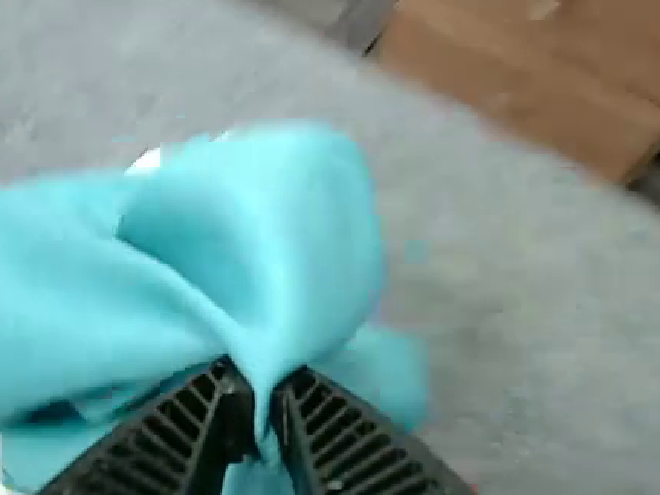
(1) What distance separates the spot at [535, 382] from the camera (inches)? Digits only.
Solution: 14.3
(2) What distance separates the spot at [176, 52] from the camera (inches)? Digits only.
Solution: 18.5
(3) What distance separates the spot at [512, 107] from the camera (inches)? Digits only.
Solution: 40.4
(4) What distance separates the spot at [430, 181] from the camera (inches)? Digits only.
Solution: 16.6
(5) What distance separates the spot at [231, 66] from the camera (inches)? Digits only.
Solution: 18.3
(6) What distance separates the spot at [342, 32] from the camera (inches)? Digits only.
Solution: 51.3
